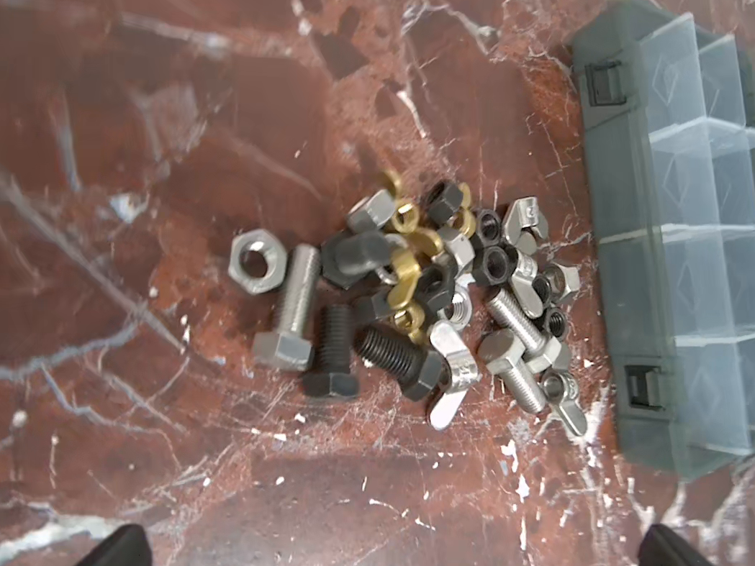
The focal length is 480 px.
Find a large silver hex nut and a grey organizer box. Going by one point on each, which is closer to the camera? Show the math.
Large silver hex nut: at (250, 243), depth ≈ 20.5 cm
Grey organizer box: at (691, 309), depth ≈ 35.4 cm
Compare the depths: 20.5 < 35.4
Answer: large silver hex nut
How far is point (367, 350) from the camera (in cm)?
22.7
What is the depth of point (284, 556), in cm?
20.9
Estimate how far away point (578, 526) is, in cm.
31.0
